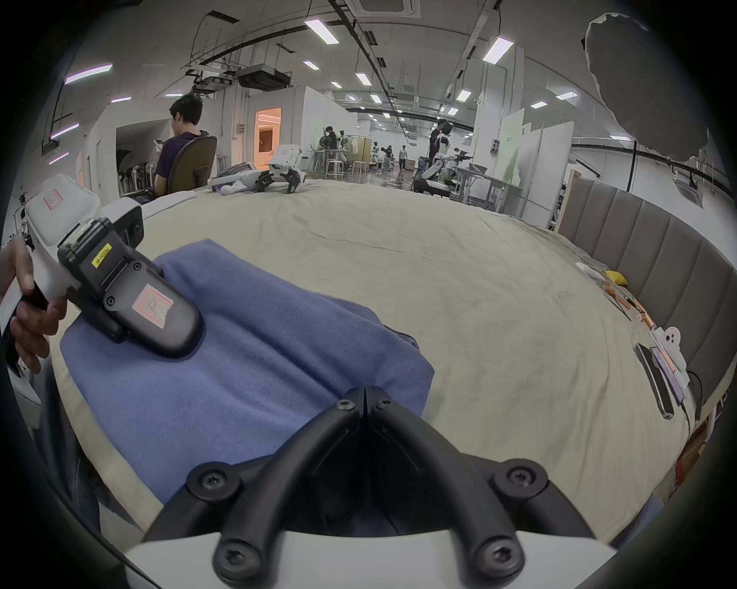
Assess if point x=279, y=112 is at a larger distance from the camera than point x=223, y=419. -> Yes.
For this image, determine the depth of point x=240, y=243. -> 289 mm.
How far away does point x=324, y=366 sit from the point where this was shot? -> 128 mm.
What's the range from the camera to point x=361, y=240? -> 335 mm.
Give me the direct distance from point x=279, y=112 to point x=324, y=366. -> 8004 mm.
From point x=240, y=243, how far is point x=524, y=367? -> 388 mm.
When you look at this photo, can you tell me which of the two, point x=524, y=367 or point x=414, y=395, is positioned farther away from the camera that took it? -> Point x=524, y=367.
